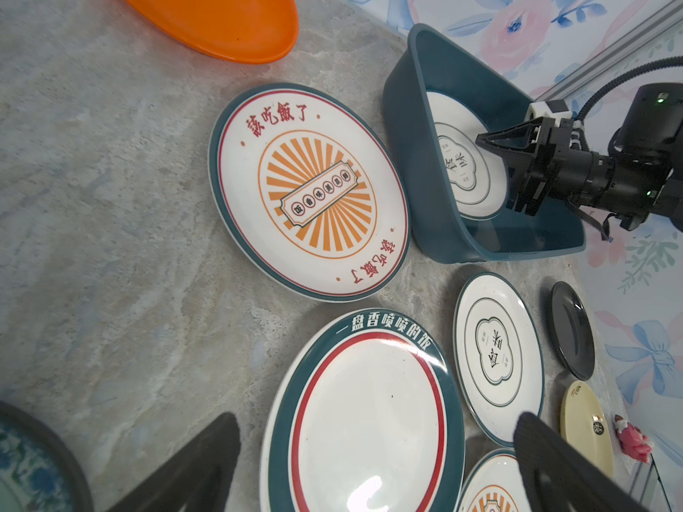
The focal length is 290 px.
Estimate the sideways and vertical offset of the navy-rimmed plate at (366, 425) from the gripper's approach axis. Left by 1.1 centimetres and down by 12.2 centimetres.
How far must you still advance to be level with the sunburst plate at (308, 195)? 18.3 centimetres.
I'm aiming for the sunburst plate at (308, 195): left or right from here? Left.
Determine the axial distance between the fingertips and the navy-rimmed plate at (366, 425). 8.4 centimetres.
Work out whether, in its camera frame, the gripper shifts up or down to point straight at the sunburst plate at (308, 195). Up.
